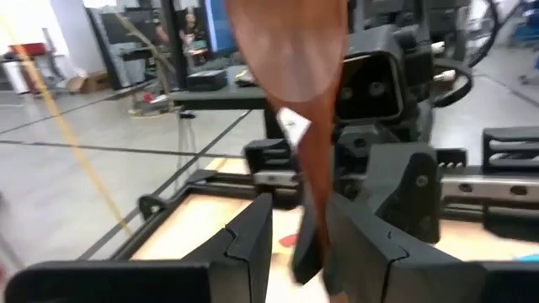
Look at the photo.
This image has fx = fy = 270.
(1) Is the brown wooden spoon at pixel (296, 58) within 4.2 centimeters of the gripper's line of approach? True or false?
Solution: False.
